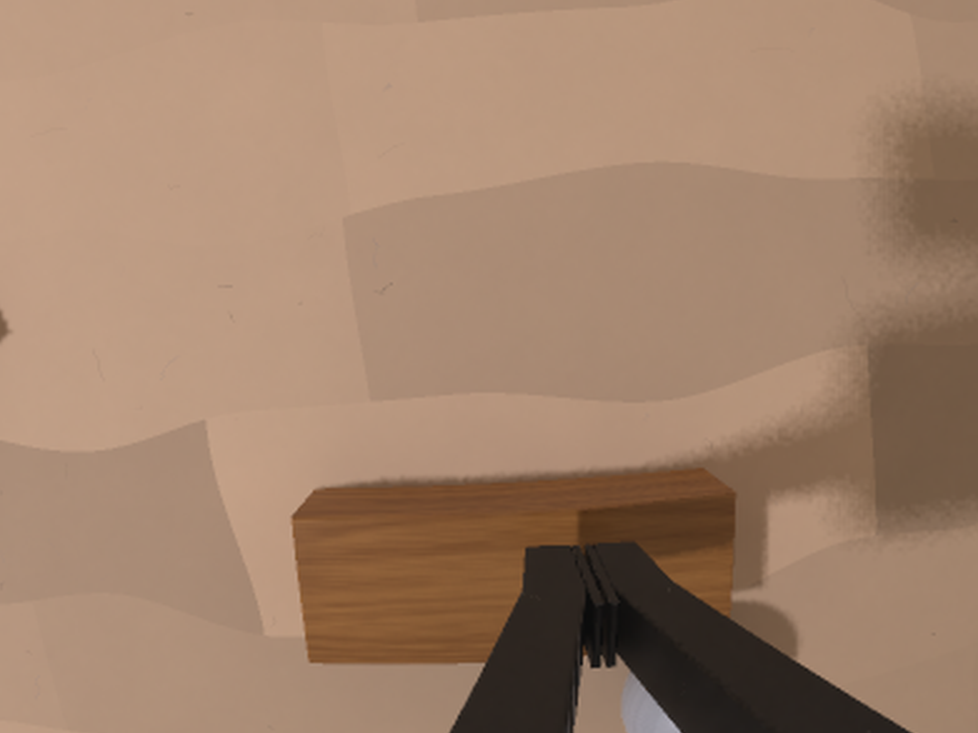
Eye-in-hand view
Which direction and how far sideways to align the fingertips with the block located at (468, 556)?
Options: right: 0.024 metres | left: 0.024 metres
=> left: 0.024 metres
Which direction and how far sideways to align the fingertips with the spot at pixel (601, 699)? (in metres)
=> right: 0.016 metres
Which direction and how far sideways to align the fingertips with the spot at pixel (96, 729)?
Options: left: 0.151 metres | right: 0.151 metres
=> left: 0.151 metres
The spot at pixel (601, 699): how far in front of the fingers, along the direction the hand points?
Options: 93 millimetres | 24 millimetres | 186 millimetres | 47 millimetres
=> 47 millimetres
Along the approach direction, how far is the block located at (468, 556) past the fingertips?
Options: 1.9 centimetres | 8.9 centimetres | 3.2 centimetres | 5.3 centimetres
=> 1.9 centimetres
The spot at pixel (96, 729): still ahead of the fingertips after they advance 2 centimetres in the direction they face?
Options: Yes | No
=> Yes
